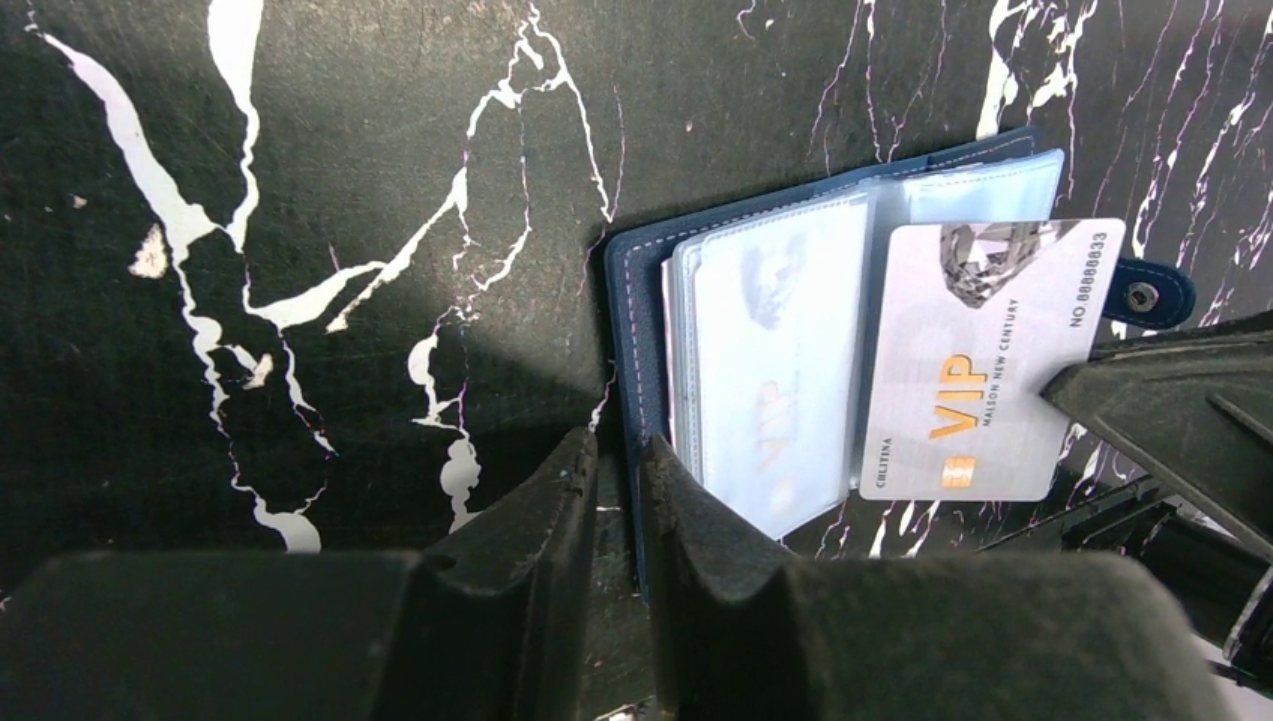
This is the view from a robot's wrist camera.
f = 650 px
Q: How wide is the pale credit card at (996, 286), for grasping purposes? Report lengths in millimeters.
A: Maybe 49 millimeters.
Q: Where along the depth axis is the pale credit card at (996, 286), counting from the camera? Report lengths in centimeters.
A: About 16.3 centimeters.
